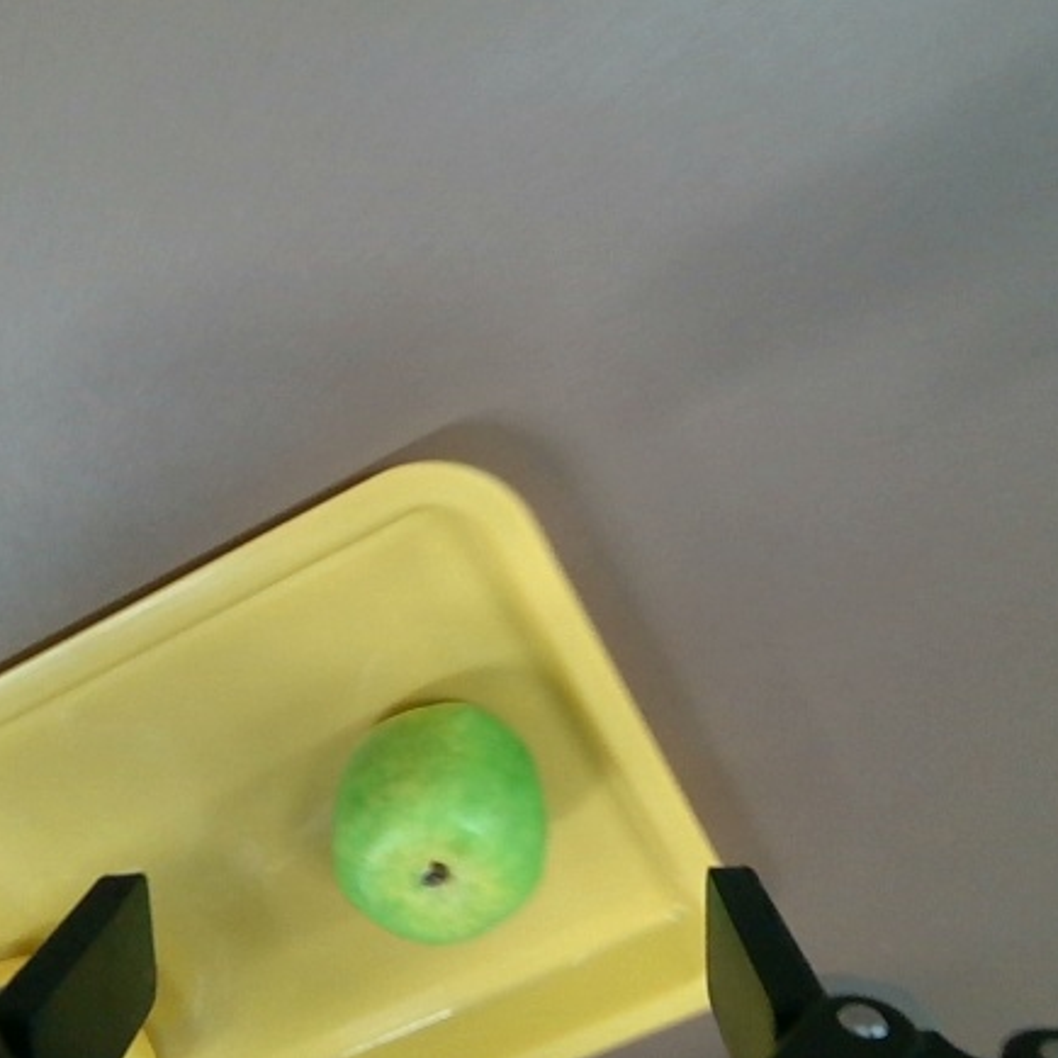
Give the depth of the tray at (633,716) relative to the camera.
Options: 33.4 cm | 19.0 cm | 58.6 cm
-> 33.4 cm
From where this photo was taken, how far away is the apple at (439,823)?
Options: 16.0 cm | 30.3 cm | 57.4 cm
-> 30.3 cm
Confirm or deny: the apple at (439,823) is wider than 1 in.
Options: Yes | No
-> Yes
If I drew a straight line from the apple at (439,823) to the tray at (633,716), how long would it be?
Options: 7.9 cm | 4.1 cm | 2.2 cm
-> 7.9 cm
